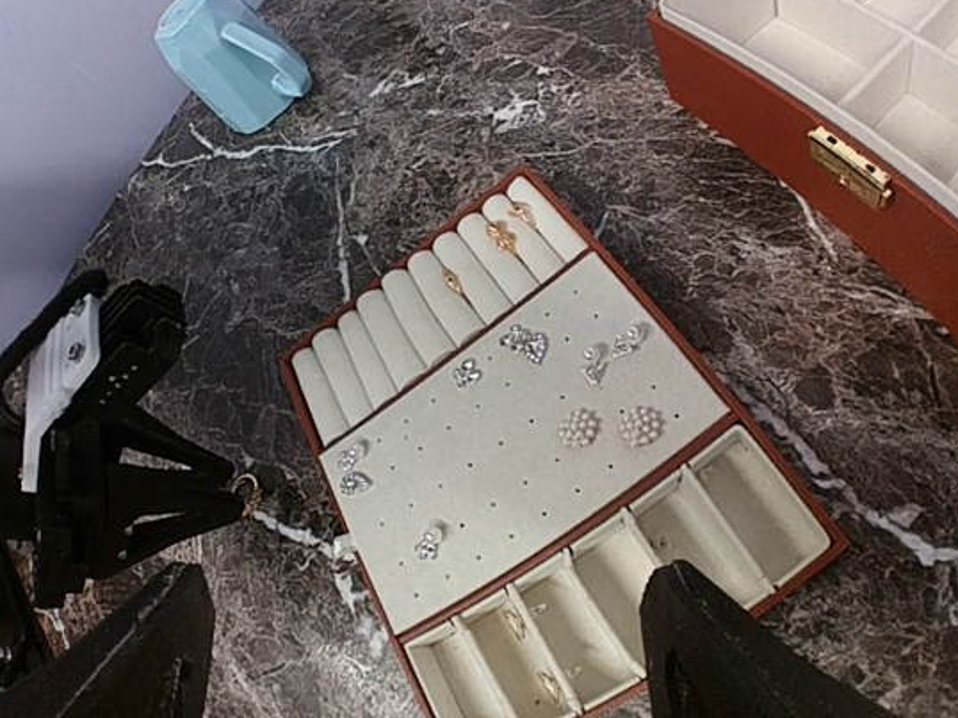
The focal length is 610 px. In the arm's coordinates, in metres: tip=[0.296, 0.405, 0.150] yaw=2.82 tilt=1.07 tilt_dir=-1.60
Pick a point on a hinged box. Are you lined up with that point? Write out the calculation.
Hinged box: at (878, 228)
Where the gripper would land if it went straight down: (590, 607)
Offset right in the image: about 0.132 m
Offset up in the image: about 0.113 m
Image right, in the arm's axes = (cos(yaw), sin(yaw)) = (cos(2.82), sin(2.82)) = (-0.949, 0.316)
Image up, in the arm's axes = (-sin(yaw), cos(yaw)) = (-0.316, -0.949)
Move = offset right * image right + offset up * image up = 0.132 * (-0.949, 0.316) + 0.113 * (-0.316, -0.949) = (-0.161, -0.066) m
Goal = tip + move = (0.296, 0.405) + (-0.161, -0.066) = (0.135, 0.339) m
Distance to move = sqrt((-0.161)^2 + (-0.066)^2) = 0.174 m
Lined up (within 0.02 m)? 0.174 >= 0.02, so no
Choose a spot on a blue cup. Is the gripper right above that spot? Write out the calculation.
Blue cup: at (230, 56)
Where the gripper would land if it went straight down: (590, 607)
Offset right in the image: about -0.198 m
Offset up in the image: about 0.356 m
Image right, in the arm's axes = (cos(yaw), sin(yaw)) = (cos(2.82), sin(2.82)) = (-0.949, 0.316)
Image up, in the arm's axes = (-sin(yaw), cos(yaw)) = (-0.316, -0.949)
Move = offset right * image right + offset up * image up = -0.198 * (-0.949, 0.316) + 0.356 * (-0.316, -0.949) = (0.075, -0.400) m
Goal = tip + move = (0.296, 0.405) + (0.075, -0.400) = (0.371, 0.005) m
Distance to move = sqrt(0.075^2 + (-0.400)^2) = 0.407 m
Lined up (within 0.02 m)? 0.407 >= 0.02, so no
